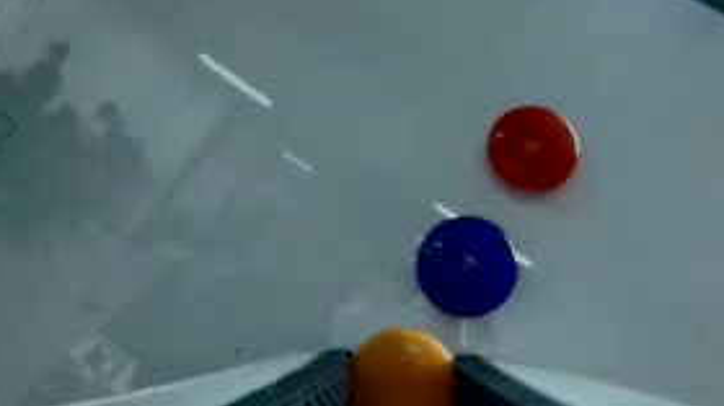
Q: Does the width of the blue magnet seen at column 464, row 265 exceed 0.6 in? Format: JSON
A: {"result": true}
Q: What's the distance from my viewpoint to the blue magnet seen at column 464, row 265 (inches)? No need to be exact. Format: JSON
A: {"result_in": 4}
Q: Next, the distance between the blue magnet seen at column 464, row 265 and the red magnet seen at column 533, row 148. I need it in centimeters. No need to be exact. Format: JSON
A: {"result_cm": 4}
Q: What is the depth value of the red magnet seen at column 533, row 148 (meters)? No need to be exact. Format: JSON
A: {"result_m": 0.11}
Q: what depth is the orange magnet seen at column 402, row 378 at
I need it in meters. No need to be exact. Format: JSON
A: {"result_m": 0.10}
